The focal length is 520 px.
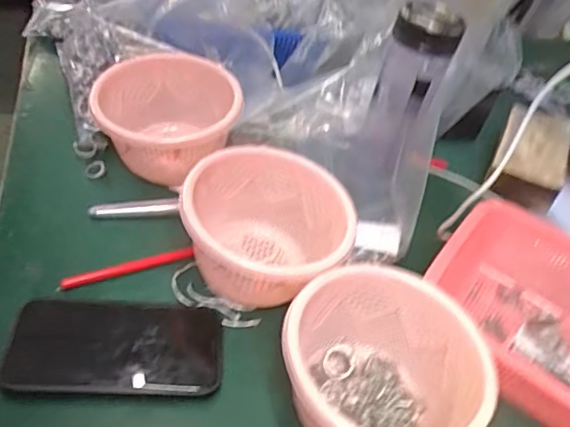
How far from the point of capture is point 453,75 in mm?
665

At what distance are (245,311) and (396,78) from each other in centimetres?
28.3

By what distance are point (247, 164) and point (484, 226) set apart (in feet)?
0.81

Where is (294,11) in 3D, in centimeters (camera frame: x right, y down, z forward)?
(1.2, -26.8, 68.8)

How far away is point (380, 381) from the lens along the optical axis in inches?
16.92

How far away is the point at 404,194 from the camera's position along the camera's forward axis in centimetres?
53.2

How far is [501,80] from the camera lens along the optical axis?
61.7cm

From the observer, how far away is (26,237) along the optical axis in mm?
471

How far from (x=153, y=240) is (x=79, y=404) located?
0.545 feet

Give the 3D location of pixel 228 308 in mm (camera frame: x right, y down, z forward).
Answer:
(-50, 84, 461)

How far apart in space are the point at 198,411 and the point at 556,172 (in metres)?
0.52

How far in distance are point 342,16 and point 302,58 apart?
0.232 feet

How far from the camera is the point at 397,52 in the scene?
0.52 metres

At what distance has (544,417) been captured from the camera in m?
0.42

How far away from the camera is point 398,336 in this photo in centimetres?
43.6

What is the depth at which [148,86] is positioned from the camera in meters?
0.56

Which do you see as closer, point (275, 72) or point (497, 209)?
point (497, 209)

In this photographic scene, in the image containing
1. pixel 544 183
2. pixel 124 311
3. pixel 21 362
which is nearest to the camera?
pixel 21 362

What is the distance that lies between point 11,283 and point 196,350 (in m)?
0.17

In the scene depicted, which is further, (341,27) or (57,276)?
(341,27)

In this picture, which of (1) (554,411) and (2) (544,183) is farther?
(2) (544,183)

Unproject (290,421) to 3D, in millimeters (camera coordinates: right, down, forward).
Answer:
(4, 157, 393)

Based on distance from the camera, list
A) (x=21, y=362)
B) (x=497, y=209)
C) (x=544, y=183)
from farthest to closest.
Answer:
(x=544, y=183), (x=497, y=209), (x=21, y=362)
